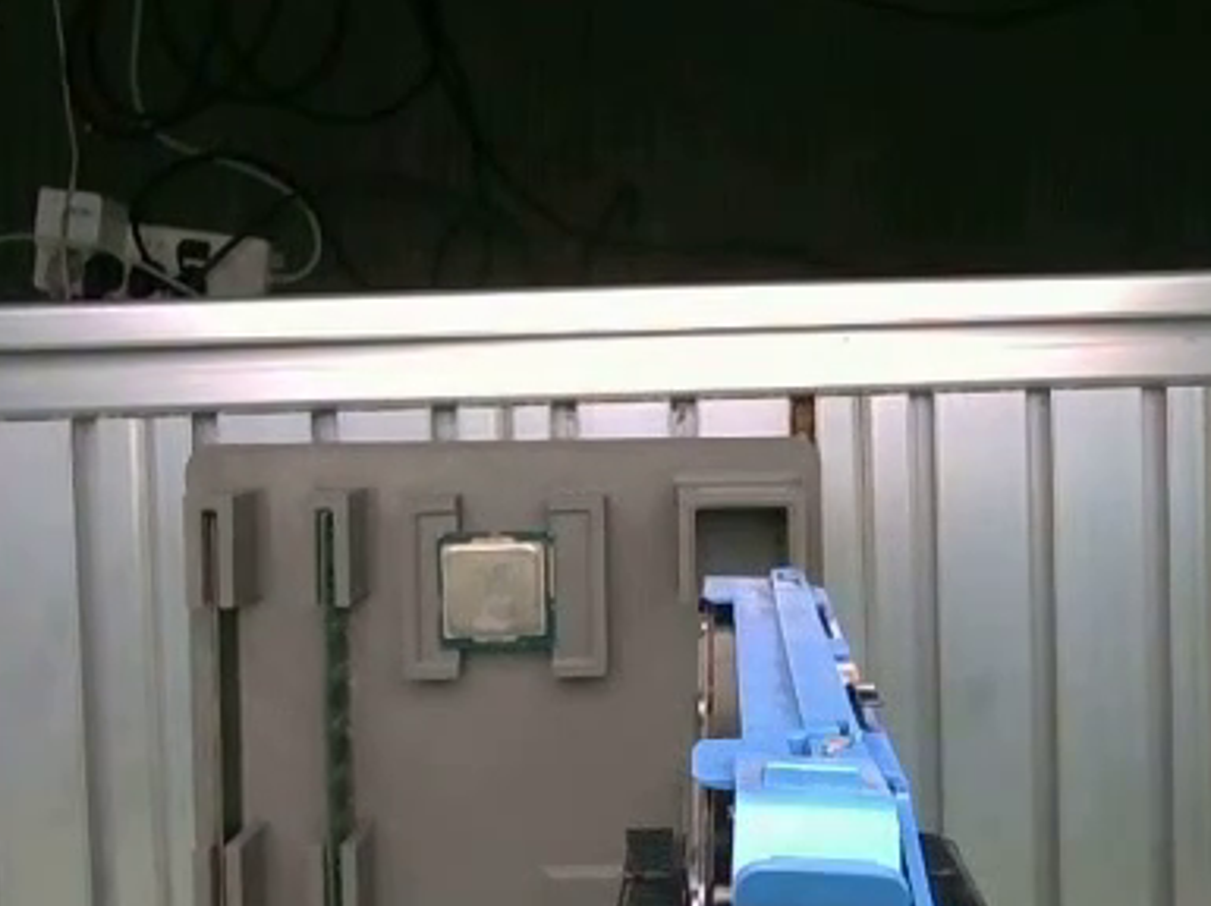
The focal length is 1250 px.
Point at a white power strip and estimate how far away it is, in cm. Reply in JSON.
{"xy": [99, 231], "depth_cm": 118.9}
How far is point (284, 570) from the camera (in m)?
0.40
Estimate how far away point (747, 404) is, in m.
0.42
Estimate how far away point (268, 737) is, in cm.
40.5
